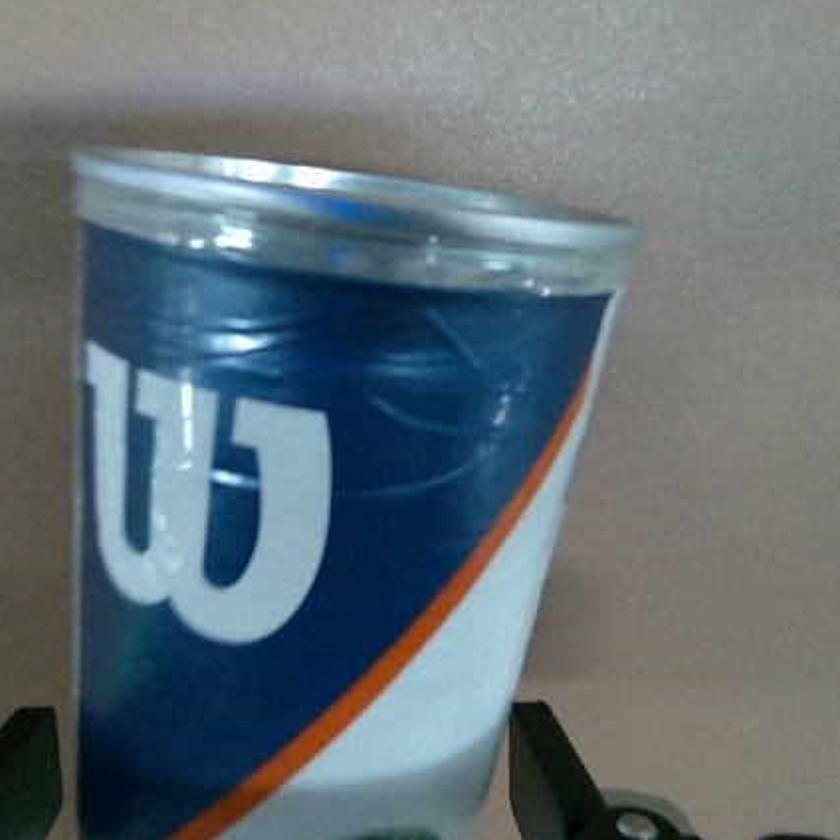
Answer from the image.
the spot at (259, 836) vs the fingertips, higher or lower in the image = lower
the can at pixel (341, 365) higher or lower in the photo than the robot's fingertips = higher
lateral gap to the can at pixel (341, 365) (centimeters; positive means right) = +1.1
